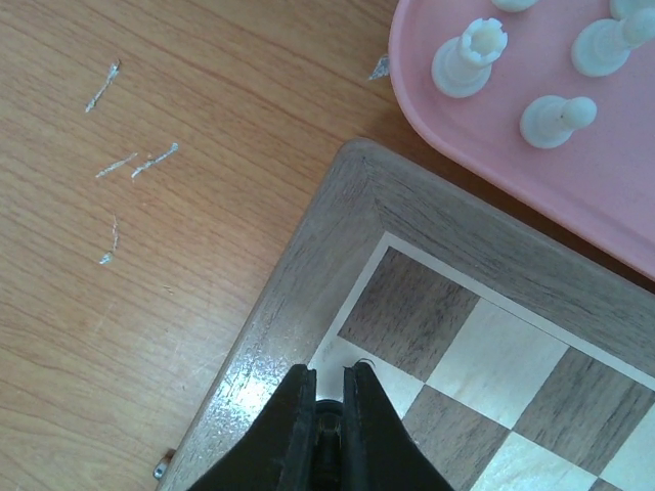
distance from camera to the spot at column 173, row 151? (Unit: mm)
139
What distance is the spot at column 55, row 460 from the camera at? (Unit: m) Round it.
0.16
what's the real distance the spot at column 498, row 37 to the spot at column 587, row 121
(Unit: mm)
33
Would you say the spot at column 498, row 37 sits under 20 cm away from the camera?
yes
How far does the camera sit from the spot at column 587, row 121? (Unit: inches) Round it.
4
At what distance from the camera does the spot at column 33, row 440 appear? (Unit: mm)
159
